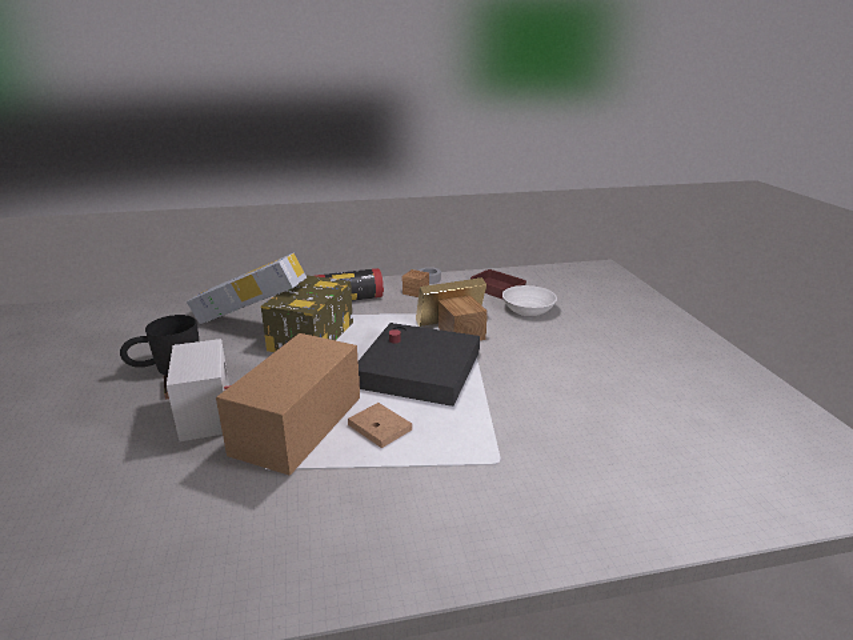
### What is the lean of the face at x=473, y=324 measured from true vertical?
0°

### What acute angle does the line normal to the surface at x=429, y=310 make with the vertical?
73°

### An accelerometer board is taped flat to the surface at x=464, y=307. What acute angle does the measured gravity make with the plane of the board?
89°

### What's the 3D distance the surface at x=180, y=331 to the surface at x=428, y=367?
40.3 centimetres

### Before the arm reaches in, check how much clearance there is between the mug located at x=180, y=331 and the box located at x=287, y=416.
17.8 centimetres

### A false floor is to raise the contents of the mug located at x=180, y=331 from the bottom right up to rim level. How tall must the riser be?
6.8 centimetres

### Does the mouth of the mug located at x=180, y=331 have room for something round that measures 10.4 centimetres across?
no

